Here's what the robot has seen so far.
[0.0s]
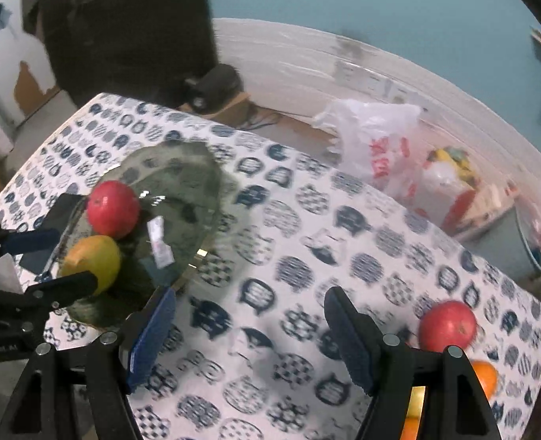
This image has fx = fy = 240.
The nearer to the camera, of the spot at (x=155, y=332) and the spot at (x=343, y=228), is the spot at (x=155, y=332).
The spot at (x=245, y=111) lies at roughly 928 mm from the camera.
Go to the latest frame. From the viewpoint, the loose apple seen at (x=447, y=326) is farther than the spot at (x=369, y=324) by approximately 100 mm.
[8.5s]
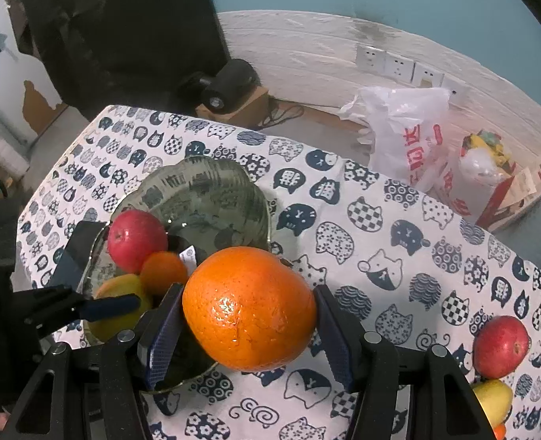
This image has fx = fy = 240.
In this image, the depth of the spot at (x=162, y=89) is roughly 643 mm.
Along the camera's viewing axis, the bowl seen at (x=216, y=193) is 287 mm out.
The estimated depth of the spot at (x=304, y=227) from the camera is 232 mm.
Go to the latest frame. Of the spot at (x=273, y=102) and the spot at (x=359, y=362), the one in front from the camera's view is the spot at (x=359, y=362).
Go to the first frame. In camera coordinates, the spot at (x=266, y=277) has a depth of 245 mm.
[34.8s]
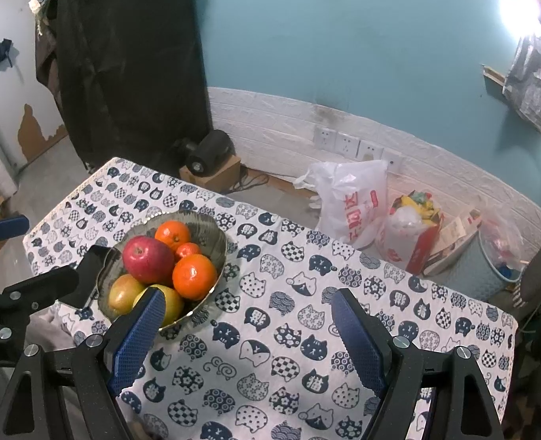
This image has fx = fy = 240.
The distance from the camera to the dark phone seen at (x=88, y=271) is 374 mm.
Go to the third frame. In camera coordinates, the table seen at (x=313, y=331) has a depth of 334 mm.
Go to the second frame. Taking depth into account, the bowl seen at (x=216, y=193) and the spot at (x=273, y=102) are 759 mm apart.
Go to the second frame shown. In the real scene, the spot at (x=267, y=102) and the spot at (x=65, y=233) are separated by 820 mm, point to point.
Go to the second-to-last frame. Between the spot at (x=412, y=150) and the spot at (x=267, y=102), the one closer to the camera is the spot at (x=412, y=150).
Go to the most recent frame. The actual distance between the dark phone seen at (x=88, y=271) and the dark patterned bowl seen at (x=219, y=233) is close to 287 mm.
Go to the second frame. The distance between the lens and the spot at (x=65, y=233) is 320 mm.
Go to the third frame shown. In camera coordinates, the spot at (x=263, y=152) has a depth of 1038 mm.
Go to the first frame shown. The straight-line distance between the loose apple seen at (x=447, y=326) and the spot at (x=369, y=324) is 185 mm.
